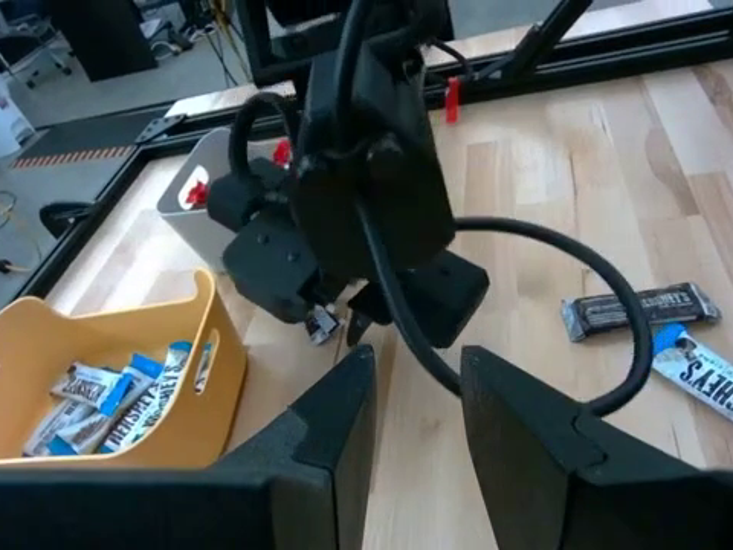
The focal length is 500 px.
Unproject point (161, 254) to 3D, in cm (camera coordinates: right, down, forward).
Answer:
(-21.9, -2.2, 53.1)

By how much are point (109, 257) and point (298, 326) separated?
28.6 cm

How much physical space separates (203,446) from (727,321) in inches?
13.27

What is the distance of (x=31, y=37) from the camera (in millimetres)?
4571

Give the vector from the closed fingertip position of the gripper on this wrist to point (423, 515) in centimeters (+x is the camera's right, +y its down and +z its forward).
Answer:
(2.0, 11.4, 16.4)

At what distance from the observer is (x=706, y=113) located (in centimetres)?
44.3

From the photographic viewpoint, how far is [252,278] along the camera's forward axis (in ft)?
0.816

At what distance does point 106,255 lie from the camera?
55.9 centimetres

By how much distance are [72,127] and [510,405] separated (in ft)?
13.471

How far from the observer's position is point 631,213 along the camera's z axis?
385 mm

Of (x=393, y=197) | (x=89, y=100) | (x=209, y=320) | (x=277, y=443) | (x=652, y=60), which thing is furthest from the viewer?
(x=89, y=100)

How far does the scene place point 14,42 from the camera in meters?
4.442

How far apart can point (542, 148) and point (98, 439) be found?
452 millimetres

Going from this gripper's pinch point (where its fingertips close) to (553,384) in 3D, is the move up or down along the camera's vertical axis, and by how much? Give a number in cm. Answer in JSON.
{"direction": "down", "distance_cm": 4.8}

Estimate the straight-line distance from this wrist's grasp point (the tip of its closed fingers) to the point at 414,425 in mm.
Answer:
218

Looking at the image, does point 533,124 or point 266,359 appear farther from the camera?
point 533,124

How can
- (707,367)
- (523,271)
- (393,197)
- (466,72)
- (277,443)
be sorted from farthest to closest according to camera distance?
(466,72) → (523,271) → (707,367) → (393,197) → (277,443)

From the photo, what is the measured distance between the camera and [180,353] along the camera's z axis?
1.244 feet

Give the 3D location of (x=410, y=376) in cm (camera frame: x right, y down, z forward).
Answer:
(3.0, 7.0, 33.9)

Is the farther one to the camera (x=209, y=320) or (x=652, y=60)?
(x=652, y=60)

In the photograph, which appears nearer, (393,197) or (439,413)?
(393,197)

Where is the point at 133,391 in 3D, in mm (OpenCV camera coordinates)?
(-177, 89, 377)

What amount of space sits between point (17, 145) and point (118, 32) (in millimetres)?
1069

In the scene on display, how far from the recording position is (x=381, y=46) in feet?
0.630

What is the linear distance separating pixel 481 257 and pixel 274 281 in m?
0.206

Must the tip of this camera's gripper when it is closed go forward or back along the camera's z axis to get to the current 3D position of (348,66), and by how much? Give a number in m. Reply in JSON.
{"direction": "forward", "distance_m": 0.047}

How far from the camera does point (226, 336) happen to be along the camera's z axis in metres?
0.351
